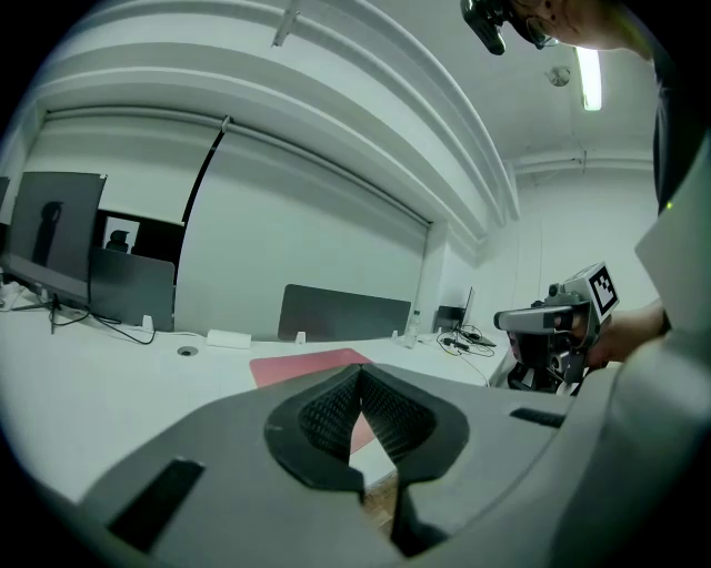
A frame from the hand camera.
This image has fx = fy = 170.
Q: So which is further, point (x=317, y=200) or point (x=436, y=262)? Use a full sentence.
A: Of point (x=317, y=200) and point (x=436, y=262), the one sitting further away is point (x=436, y=262).
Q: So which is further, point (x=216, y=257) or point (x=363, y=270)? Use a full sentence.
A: Of point (x=216, y=257) and point (x=363, y=270), the one sitting further away is point (x=363, y=270).
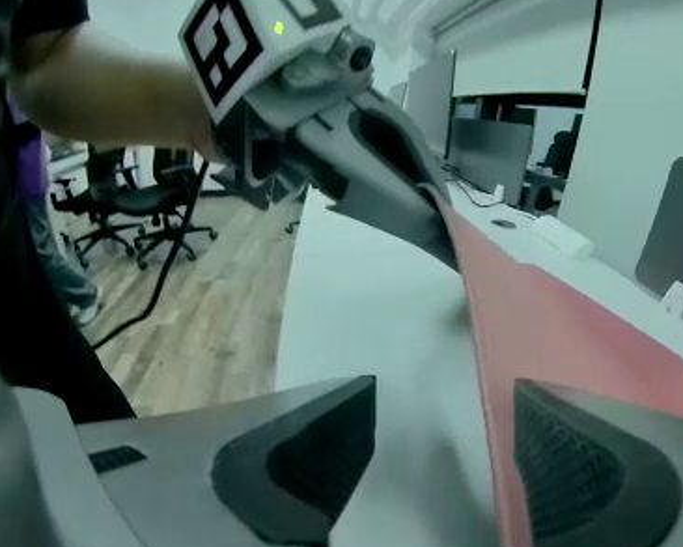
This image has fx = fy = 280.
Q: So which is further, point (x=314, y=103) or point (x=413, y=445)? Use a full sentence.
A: Of point (x=314, y=103) and point (x=413, y=445), the one sitting further away is point (x=413, y=445).
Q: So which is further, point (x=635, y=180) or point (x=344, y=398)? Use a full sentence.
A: Of point (x=635, y=180) and point (x=344, y=398), the one sitting further away is point (x=635, y=180).
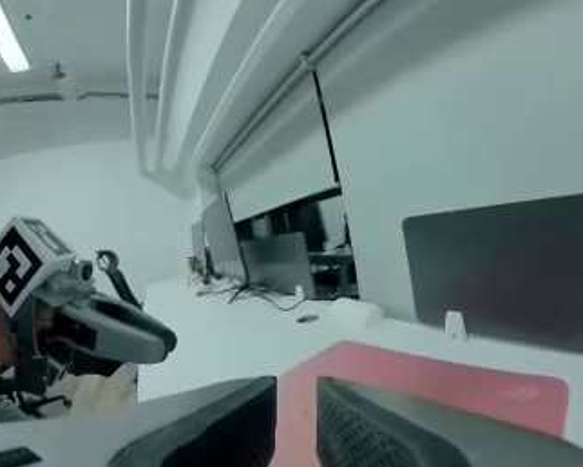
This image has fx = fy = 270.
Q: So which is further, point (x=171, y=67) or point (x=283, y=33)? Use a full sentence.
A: Of point (x=171, y=67) and point (x=283, y=33), the one sitting further away is point (x=171, y=67).
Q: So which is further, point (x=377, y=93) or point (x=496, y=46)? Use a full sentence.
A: Of point (x=377, y=93) and point (x=496, y=46), the one sitting further away is point (x=377, y=93).
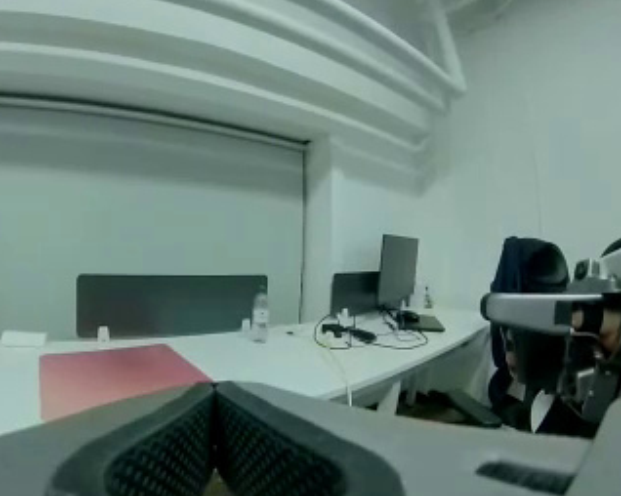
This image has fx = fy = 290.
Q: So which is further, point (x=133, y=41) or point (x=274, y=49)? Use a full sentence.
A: Of point (x=133, y=41) and point (x=274, y=49), the one sitting further away is point (x=274, y=49).
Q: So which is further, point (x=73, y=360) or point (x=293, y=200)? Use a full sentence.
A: Of point (x=73, y=360) and point (x=293, y=200), the one sitting further away is point (x=293, y=200).
